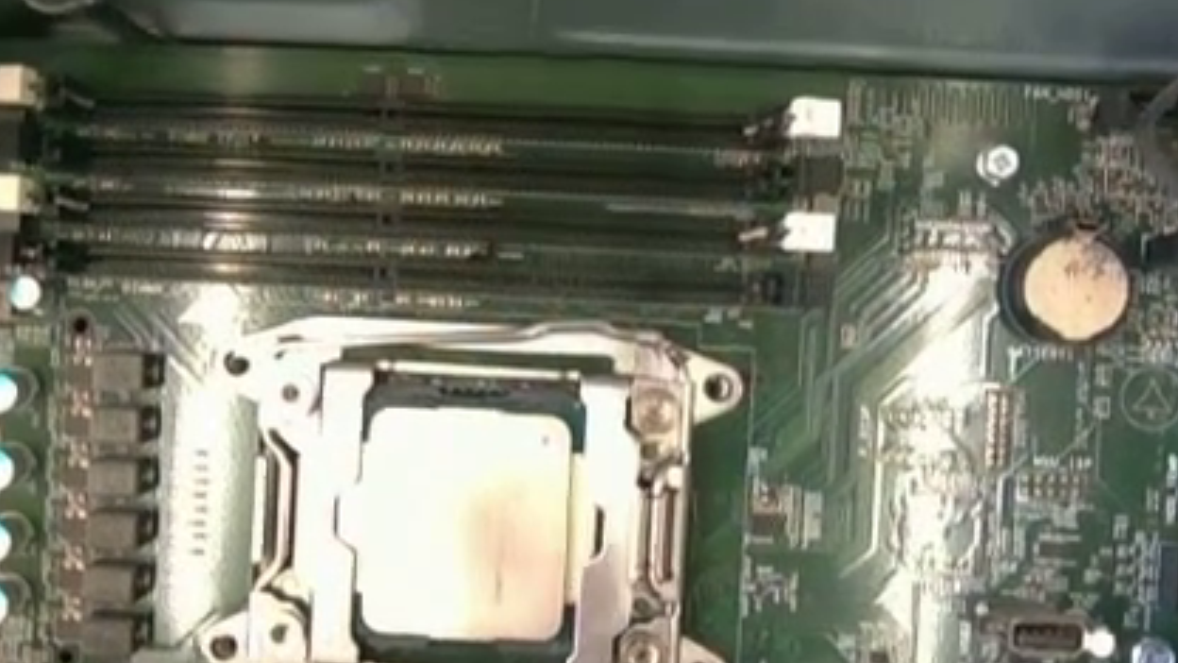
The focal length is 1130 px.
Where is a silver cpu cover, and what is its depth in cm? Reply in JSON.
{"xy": [471, 483], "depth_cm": 21.2}
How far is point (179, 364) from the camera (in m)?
0.222
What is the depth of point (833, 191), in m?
0.204
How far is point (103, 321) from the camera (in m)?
0.222
